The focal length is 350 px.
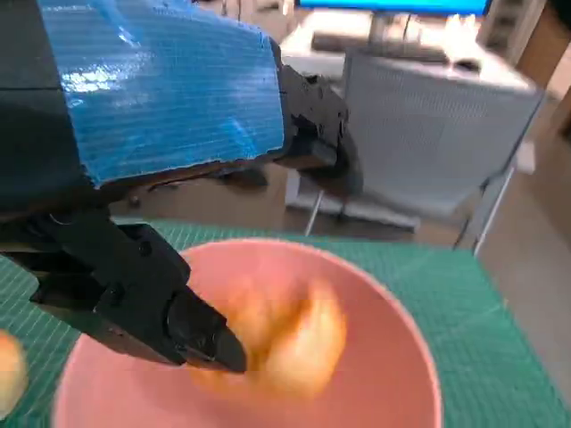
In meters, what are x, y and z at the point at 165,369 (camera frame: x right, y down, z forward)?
(-0.080, 0.104, 0.235)

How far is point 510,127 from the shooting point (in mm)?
775

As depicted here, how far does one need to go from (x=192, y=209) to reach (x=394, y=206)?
2.918ft

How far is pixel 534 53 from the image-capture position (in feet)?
10.777

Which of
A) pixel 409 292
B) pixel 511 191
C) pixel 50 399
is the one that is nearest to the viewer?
pixel 50 399

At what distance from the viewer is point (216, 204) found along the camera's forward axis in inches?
62.53

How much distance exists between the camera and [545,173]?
7.235 feet

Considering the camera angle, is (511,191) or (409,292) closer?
(409,292)

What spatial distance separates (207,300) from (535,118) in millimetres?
828

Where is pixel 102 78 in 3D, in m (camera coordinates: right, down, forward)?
(-0.028, -0.021, 0.053)

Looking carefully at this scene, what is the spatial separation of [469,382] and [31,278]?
1.378 ft

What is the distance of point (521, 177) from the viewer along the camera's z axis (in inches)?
83.93

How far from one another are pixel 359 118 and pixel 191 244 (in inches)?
25.11

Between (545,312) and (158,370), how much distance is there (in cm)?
148.9

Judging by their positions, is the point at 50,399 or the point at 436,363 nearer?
the point at 50,399

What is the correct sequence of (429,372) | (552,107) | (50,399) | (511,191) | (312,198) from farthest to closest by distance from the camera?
(552,107) > (511,191) > (312,198) > (50,399) > (429,372)

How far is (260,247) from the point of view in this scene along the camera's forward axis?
0.271 metres

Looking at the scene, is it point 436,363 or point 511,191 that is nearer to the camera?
point 436,363

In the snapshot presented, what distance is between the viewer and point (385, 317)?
9.47 inches

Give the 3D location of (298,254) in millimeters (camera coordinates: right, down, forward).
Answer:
(11, 30, 272)

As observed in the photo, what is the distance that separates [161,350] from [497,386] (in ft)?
1.036

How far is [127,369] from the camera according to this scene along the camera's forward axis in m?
0.205

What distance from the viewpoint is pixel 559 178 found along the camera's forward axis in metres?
2.163
